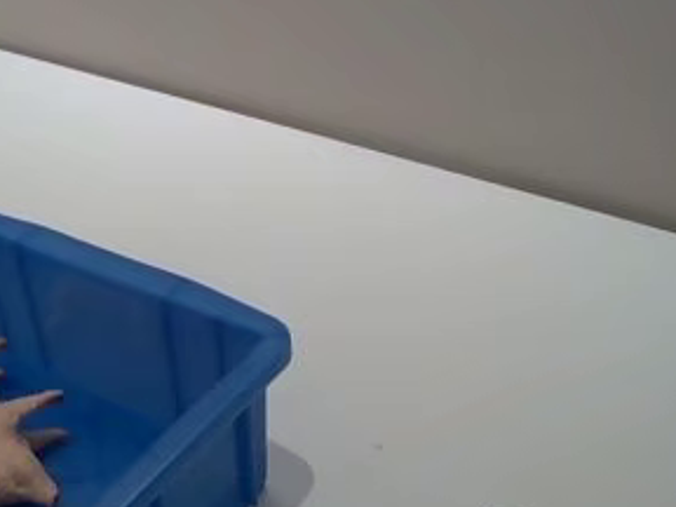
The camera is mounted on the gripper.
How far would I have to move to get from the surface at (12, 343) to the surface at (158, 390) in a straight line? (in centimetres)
8.2 cm.
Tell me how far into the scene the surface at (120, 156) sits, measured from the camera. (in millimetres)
566 mm.
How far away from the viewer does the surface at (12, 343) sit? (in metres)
0.393 m.
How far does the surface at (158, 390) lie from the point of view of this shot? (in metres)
0.357 m.
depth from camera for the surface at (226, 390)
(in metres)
0.287 m.
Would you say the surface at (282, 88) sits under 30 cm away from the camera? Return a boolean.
False
